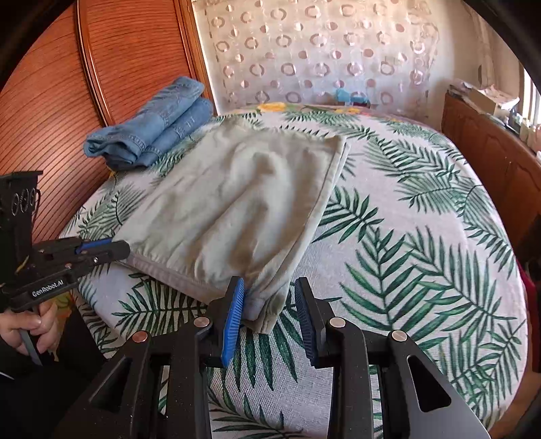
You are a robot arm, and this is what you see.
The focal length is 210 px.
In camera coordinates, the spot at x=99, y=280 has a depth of 16.5 cm.
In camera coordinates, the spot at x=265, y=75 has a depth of 162.1 cm.
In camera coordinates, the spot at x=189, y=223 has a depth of 18.2 cm.
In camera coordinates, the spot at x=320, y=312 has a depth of 8.6 cm.
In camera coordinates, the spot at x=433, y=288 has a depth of 11.6 cm.
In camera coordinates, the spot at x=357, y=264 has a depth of 14.3 cm.
